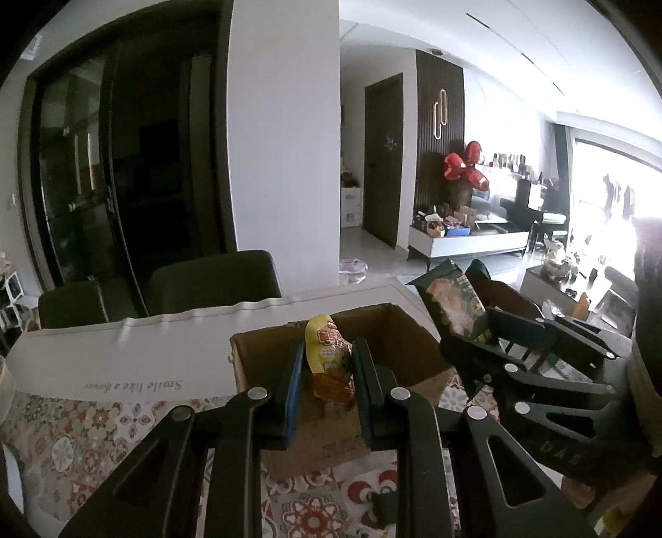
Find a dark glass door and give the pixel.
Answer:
(124, 166)

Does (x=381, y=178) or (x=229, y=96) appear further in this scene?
(x=381, y=178)

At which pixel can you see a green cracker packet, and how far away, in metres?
[453, 298], 0.143 metres

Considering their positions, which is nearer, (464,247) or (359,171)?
(464,247)

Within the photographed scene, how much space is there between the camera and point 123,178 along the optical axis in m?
1.029

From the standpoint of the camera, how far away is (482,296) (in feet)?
2.080

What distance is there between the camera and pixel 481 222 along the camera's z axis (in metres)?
2.669

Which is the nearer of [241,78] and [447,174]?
[241,78]

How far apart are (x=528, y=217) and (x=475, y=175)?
1.444m

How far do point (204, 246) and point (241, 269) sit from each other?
3.048 ft

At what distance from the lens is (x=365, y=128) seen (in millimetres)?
3068

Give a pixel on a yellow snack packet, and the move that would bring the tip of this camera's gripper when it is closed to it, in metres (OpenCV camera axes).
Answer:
(329, 356), offset (0.001, -0.001, -0.018)

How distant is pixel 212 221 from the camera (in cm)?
133.3

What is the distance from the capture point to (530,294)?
61.14 inches

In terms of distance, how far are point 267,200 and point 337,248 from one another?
0.522 metres

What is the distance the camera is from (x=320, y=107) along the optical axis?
1.115m

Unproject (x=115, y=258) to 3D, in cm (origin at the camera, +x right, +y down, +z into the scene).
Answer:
(-132.2, -14.4, 117.2)

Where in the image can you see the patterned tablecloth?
[83, 435]

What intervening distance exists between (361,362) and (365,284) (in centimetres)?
62.9

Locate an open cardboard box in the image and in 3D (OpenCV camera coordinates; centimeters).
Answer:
[414,331], at (11.6, 6.8, 32.5)

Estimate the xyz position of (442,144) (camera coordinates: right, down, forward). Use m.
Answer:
(1.192, -1.420, 2.178)

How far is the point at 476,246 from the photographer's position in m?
2.426
